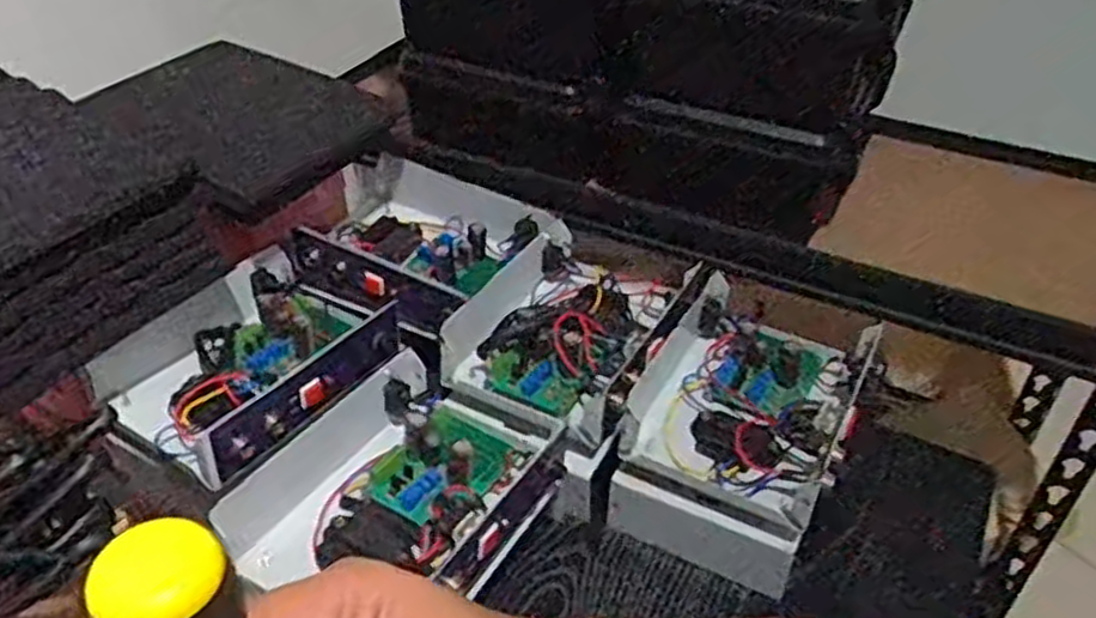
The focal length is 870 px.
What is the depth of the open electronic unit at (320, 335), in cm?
70.7
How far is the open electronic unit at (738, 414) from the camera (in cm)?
70.1
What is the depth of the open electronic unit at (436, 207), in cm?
82.2
